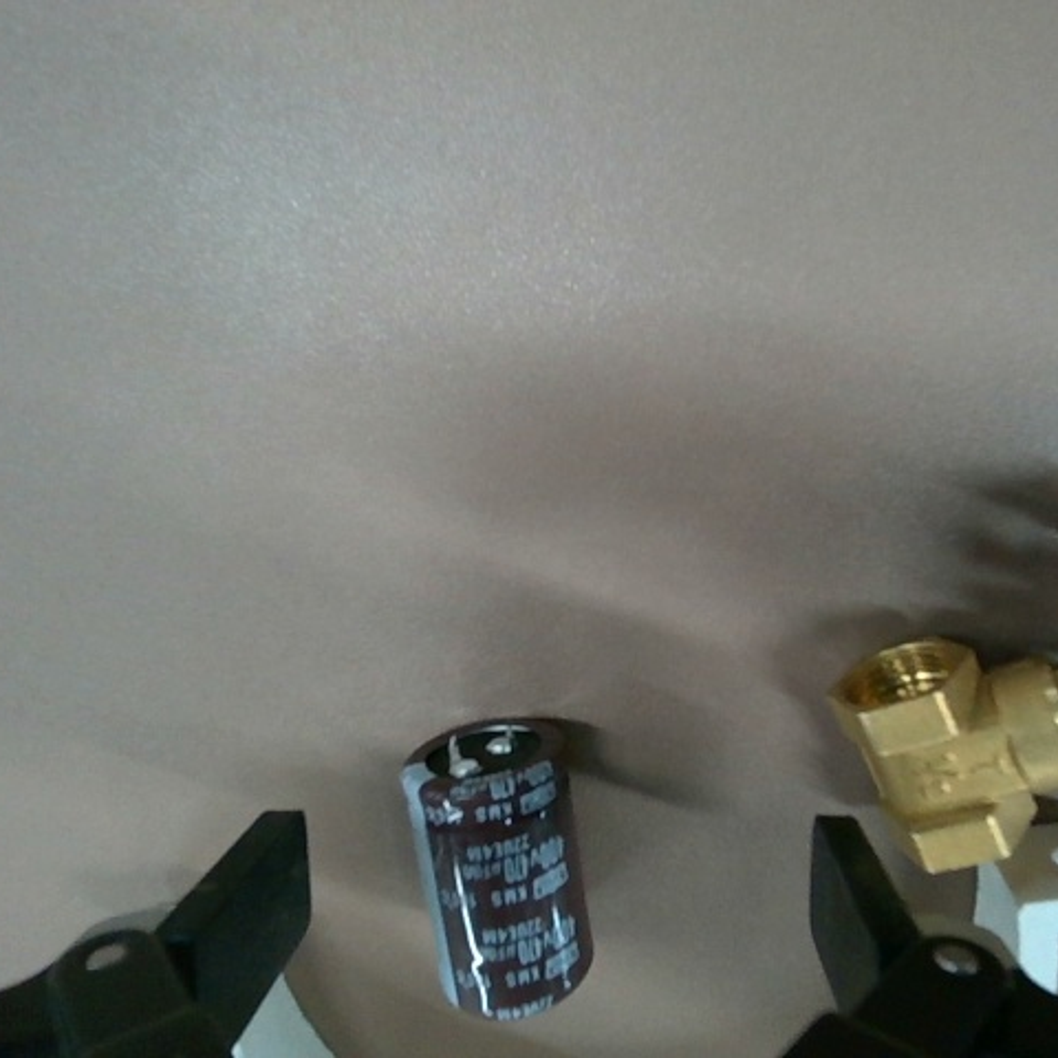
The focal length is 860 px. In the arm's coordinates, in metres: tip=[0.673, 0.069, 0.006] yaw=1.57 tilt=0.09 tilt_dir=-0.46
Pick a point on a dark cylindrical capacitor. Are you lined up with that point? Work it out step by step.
Dark cylindrical capacitor: pixel (486, 783)
Where the gripper would land: (559, 861)
Gap right in the picture ≈ -0.011 m
Gap up in the picture ≈ 0.023 m
Picture right, in the arm's axes = (cos(yaw), sin(yaw)) = (cos(1.57), sin(1.57)) = (0.001, 1.000)
Picture up, in the arm's axes = (-sin(yaw), cos(yaw)) = (-1.000, 0.001)
Move = gap right × picture right + gap up × picture up = -0.011 × (0.001, 1.000) + 0.023 × (-1.000, 0.001) = (-0.023, -0.011) m
Goal = tip + move = (0.673, 0.069) + (-0.023, -0.011) = (0.650, 0.058) m
Distance to move = √((-0.023)² + (-0.011)²) = 0.025 m
Lined up (within 0.02 m)? 0.025 ≥ 0.02, so no
